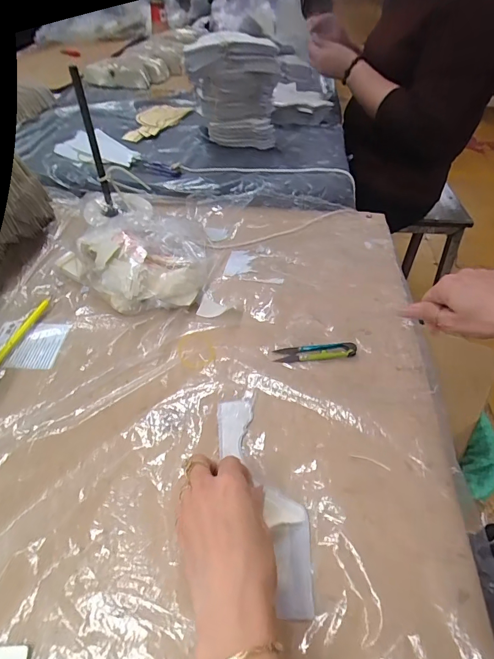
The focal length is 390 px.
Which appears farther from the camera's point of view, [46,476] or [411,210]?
[411,210]

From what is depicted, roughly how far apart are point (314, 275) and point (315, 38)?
71.3 centimetres

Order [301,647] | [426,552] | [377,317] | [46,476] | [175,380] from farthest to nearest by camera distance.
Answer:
[377,317], [175,380], [46,476], [426,552], [301,647]

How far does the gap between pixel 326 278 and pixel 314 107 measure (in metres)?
0.513

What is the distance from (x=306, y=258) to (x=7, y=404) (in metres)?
0.423

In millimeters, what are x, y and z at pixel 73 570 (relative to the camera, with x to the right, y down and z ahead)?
(-137, 191, 307)

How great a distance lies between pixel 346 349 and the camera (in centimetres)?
45.2

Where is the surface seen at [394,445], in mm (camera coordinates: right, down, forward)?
(143, 113, 375)

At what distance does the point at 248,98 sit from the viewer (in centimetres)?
73.6

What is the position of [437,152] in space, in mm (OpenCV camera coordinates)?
(450, -419, 914)

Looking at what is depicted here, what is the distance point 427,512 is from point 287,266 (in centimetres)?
36.0

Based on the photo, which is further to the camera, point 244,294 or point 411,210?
point 411,210

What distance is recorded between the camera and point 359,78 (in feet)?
2.809

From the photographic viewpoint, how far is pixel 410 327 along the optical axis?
483 mm

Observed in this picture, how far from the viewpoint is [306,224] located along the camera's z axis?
631mm

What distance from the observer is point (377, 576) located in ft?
0.991

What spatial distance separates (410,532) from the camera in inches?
12.81

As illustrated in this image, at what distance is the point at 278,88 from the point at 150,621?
3.087ft

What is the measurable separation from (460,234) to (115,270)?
0.976 metres

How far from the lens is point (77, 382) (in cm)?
41.6

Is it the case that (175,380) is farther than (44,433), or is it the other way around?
(175,380)

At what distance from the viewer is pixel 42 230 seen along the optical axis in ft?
2.048

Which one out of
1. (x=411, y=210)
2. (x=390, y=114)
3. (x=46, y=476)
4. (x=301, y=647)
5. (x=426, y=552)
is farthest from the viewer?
(x=411, y=210)
